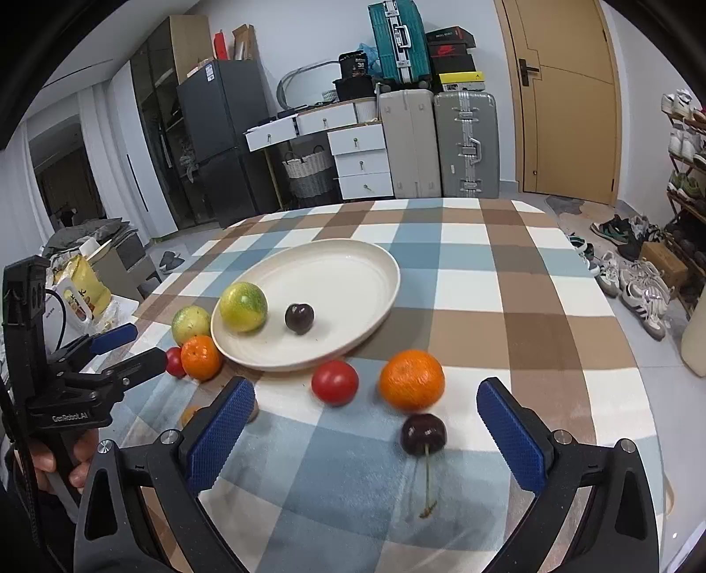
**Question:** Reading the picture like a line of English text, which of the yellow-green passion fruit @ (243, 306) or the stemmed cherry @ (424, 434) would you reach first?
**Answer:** The yellow-green passion fruit

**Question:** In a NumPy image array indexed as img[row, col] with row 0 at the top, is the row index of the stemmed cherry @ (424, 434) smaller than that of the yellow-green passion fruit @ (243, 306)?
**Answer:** No

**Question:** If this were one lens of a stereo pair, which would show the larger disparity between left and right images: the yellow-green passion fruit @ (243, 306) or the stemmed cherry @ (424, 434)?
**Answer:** The stemmed cherry

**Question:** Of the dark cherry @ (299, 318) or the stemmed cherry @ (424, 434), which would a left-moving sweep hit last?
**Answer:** The dark cherry

